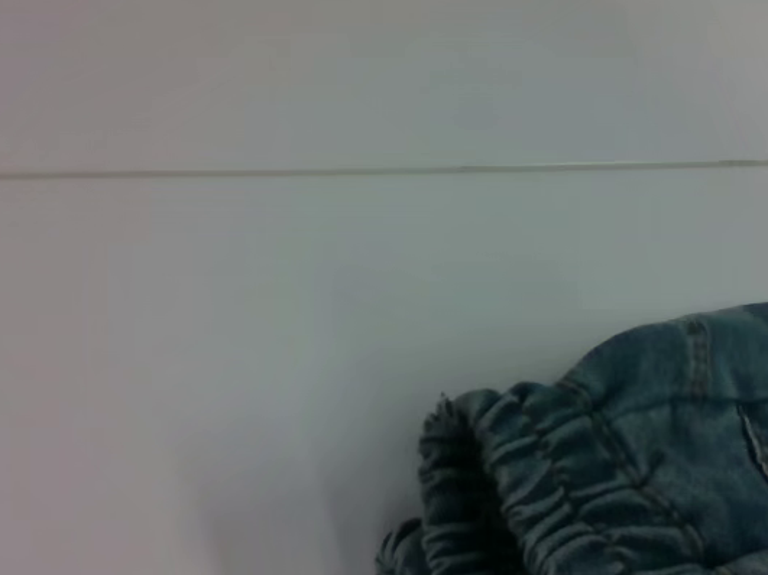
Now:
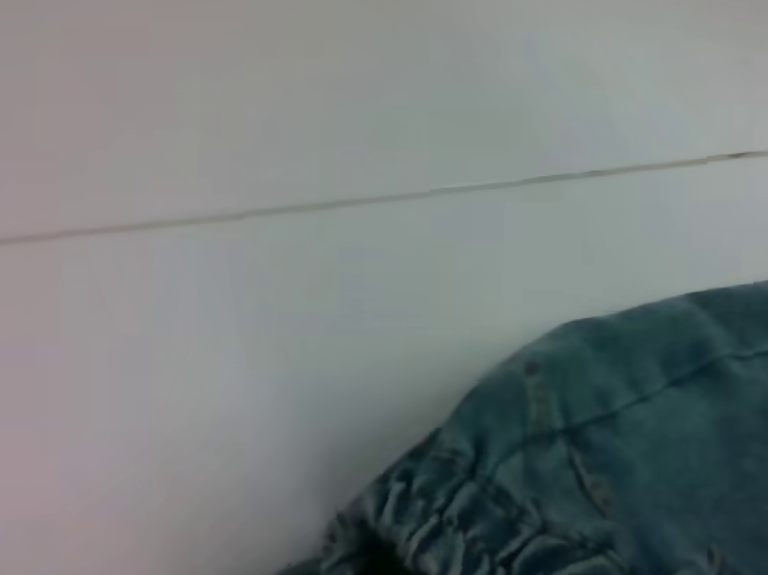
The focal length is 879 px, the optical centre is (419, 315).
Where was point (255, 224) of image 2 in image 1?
[421, 176]
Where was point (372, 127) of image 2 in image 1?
[536, 93]
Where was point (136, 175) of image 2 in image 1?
[309, 119]
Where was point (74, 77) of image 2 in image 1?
[251, 24]
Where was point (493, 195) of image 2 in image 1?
[660, 169]
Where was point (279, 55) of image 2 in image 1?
[446, 18]
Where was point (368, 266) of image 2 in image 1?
[532, 226]
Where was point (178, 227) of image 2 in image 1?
[348, 172]
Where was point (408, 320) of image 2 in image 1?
[573, 282]
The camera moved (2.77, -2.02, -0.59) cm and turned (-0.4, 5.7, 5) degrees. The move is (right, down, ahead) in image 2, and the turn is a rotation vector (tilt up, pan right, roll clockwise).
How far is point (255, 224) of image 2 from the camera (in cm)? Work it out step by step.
In image 1: (421, 176)
Lens distortion: small
With the camera's turn undone = (421, 176) rotated by (0.4, -5.7, -5) degrees = (321, 173)
Parallax in x = 321 − 255 = 66 px
Pixels from centre = 321 − 419 = -98 px
Depth = (focal length × move right − pixels from centre × move ahead) / parallax = (879 × 2.77 − (-98) × (-0.59)) / 66 = (2434.83 − 57.82) / 66 = 2377.01 / 66 = 36.0 cm
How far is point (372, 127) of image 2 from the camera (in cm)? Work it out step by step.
In image 1: (536, 93)
Lens distortion: small
With the camera's turn undone = (536, 93) rotated by (0.4, -5.7, -5) degrees = (428, 83)
Parallax in x = 428 − 372 = 56 px
Pixels from centre = 428 − 419 = 9 px
Depth = (focal length × move right − pixels from centre × move ahead) / parallax = (879 × 2.77 − 9 × (-0.59)) / 56 = (2434.83 − (-5.31)) / 56 = 2440.14 / 56 = 43.6 cm
